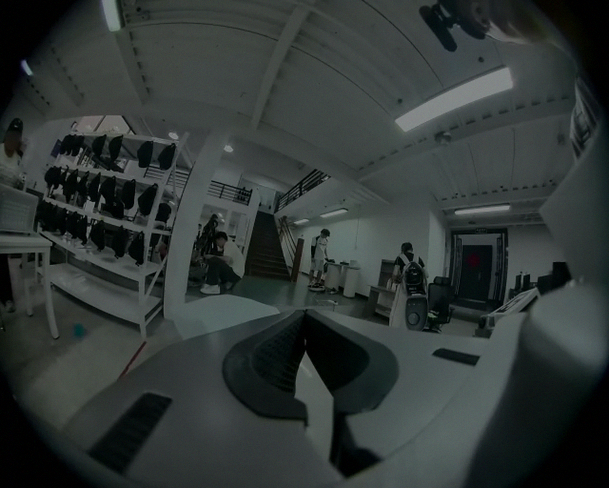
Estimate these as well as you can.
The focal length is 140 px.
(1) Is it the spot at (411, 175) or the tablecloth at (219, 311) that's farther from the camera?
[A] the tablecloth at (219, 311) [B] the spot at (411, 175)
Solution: [B]
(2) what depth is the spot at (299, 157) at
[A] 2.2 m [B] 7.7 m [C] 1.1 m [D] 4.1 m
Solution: [A]
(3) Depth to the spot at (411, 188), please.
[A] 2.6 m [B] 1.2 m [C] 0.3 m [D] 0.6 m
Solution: [A]
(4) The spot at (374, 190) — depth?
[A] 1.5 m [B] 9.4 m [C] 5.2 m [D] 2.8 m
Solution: [D]
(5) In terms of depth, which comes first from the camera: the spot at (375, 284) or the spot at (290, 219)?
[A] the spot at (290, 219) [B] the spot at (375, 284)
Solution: [B]
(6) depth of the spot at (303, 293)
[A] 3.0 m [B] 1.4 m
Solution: [A]
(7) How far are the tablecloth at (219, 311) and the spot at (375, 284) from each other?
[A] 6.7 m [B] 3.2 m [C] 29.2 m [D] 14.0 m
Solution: [B]
